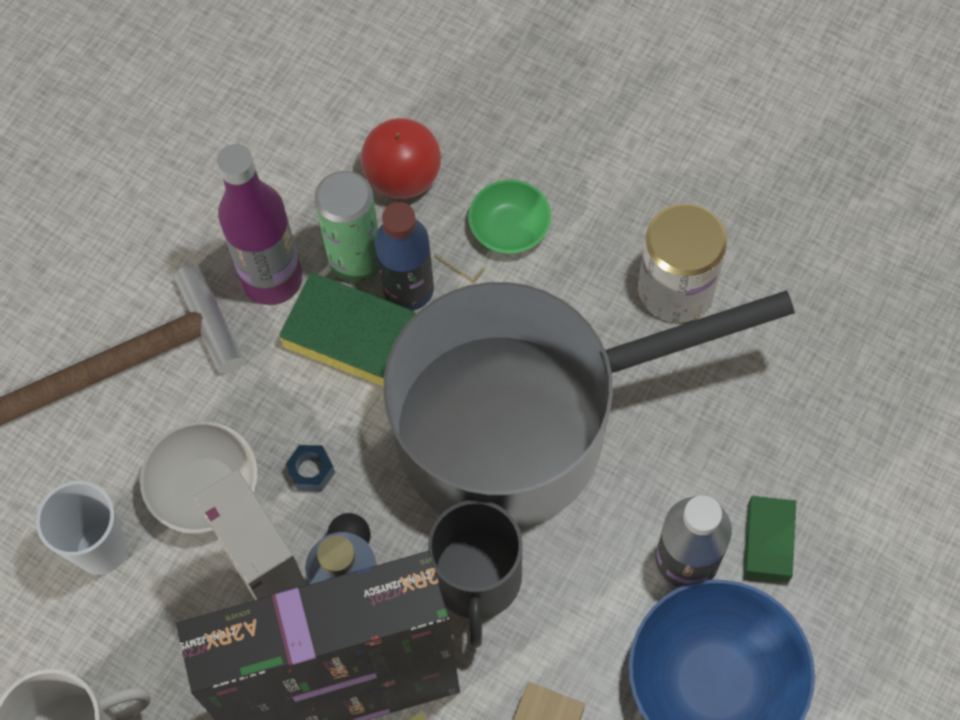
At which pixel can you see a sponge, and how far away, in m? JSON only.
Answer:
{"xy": [344, 327], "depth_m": 1.546}

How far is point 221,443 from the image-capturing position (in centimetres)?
151.7

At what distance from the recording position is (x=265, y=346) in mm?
1571

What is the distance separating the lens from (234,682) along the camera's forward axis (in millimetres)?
1179

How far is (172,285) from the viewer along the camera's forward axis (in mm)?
1598

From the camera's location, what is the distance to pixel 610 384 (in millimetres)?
1425

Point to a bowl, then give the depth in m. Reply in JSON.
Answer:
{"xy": [509, 216], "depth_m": 1.615}

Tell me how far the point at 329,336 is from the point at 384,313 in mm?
56

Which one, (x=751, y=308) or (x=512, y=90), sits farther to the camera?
(x=512, y=90)

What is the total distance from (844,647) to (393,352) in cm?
47.6

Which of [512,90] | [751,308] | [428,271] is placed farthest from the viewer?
[512,90]

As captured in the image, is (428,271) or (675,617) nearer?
(675,617)

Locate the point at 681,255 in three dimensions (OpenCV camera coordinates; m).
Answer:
(0.182, -0.094, 1.477)

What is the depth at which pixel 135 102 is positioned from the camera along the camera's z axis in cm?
167.9

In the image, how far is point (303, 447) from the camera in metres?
1.51

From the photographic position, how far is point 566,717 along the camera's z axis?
1392 mm

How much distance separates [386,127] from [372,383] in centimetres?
24.9

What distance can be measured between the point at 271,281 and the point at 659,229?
365mm

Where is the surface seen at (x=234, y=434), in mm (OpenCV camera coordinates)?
(-224, 68, 1497)
